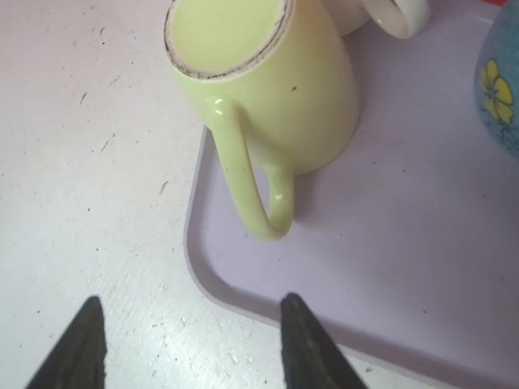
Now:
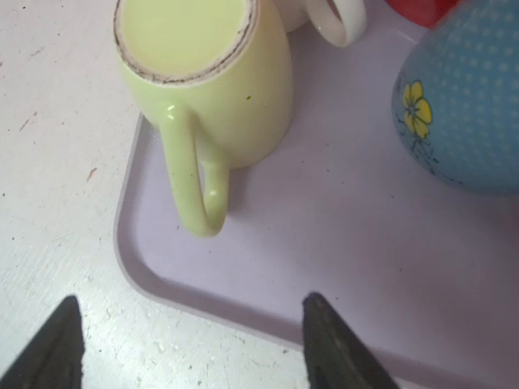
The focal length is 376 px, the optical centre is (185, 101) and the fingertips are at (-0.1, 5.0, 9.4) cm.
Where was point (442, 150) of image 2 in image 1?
out of view
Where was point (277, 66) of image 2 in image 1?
[327, 58]
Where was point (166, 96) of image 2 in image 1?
[211, 91]
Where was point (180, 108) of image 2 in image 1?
[226, 102]
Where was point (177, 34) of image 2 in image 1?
[219, 34]
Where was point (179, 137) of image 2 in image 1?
[227, 131]
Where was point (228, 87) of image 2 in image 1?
[270, 78]
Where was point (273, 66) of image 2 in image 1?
[321, 57]
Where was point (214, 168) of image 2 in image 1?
[275, 171]
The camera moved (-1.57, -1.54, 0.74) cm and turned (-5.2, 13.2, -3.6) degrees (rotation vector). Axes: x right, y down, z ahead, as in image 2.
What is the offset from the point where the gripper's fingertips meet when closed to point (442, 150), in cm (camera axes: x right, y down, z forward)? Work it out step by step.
In image 1: out of view, so can't triangulate
Estimated depth ~ 16.5 cm
Right of the camera ~ 11.4 cm
Down from the camera ~ 2.0 cm
From the fingertips = (right, down, depth) - fingertips = (11.4, 2.0, 16.5) - (-0.1, 5.0, 9.4) = (11.5, -3.0, 7.1) cm
Between the fingers? no
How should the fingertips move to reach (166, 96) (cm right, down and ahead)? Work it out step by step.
In image 1: (211, 91)
Lens distortion: small
Corrected for the turn = (211, 91) rotated by (5.2, -13.2, 3.6) degrees = (125, 55)
Shift in x = 125 - 166 = -41 px
Pixels from centre = 125 - 185 = -60 px
Depth = (focal length * move right - pixels from centre * move ahead) / shift = (376 * (-1.57) - (-60) * 0.74) / (-41) = (-590.32 - (-44.4)) / (-41) = -545.92 / (-41) = 13.3 cm
Right of the camera = (x - centre x) * depth / focal length = (166 - 185) * 13.3 / 376 = -0.7 cm
Down from the camera = (y - centre y) * depth / focal length = (96 - 101) * 13.3 / 376 = -0.2 cm
From the fingertips = (right, down, depth) - fingertips = (-0.7, -0.2, 13.3) - (-0.1, 5.0, 9.4) = (-0.6, -5.2, 3.9) cm
Between the fingers? no
